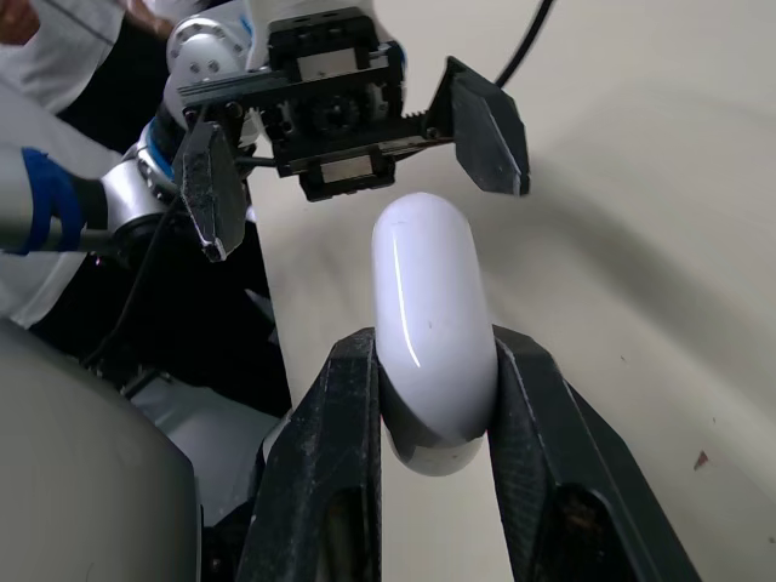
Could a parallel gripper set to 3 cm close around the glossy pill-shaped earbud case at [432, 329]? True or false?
true

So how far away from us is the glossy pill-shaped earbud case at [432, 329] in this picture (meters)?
The depth is 0.075 m.

